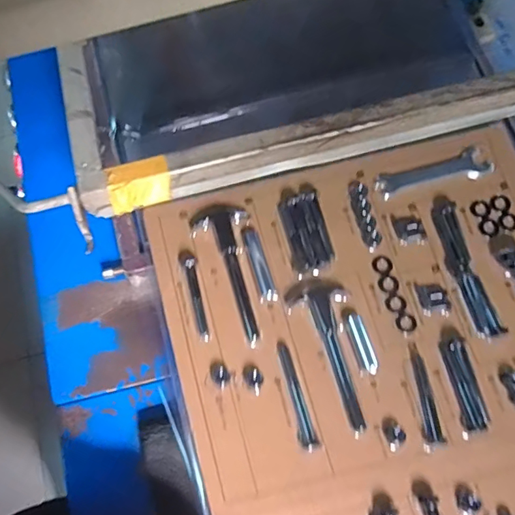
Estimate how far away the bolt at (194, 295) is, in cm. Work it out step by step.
Edge pixels: (184, 250), (208, 340)
Actual span across the line of sight ≈ 8.8 cm
Apparent span = √((208 - 184)² + (340 - 250)²) = 93 px
Focal length ≈ 480 px
Distance from the camera = focal length · actual span / apparent span = 480 · 8.8 / 93 = 45.4 cm
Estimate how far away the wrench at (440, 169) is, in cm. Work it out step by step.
Edge pixels: (379, 193), (486, 160)
Actual span across the line of sight ≈ 11.4 cm
Apparent span = √((486 - 379)² + (193 - 160)²) = 112 px
Distance from the camera = focal length · actual span / apparent span = 480 · 11.4 / 112 = 48.9 cm
